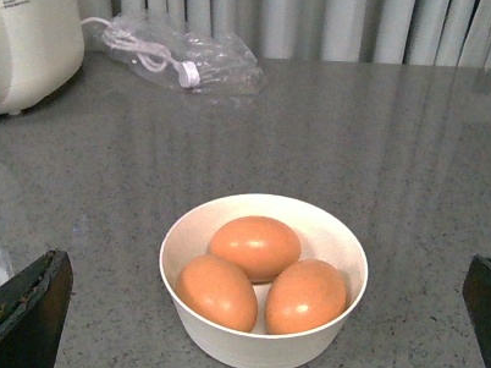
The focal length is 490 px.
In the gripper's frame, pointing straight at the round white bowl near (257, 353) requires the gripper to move down.
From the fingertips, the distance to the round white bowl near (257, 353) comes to 16.6 cm.
